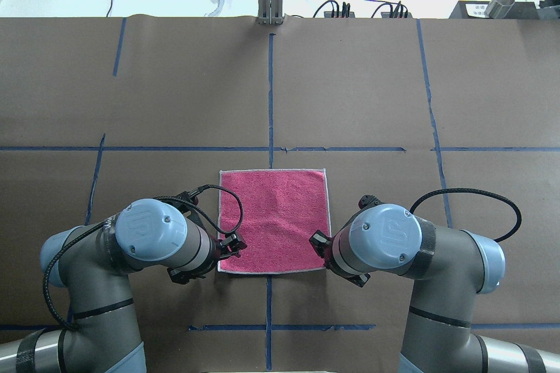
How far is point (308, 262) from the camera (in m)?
0.787
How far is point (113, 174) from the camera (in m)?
0.868
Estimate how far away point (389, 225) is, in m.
0.445
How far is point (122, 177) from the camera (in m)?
0.864
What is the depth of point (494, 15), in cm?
107.5
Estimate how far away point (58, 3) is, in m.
1.198
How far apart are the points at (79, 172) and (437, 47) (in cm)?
95.6
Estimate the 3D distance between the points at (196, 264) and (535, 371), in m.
0.463
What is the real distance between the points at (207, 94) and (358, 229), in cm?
63.4
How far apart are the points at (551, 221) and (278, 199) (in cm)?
60.9
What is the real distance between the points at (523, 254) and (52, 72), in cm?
120.7
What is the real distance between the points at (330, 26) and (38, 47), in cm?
77.6
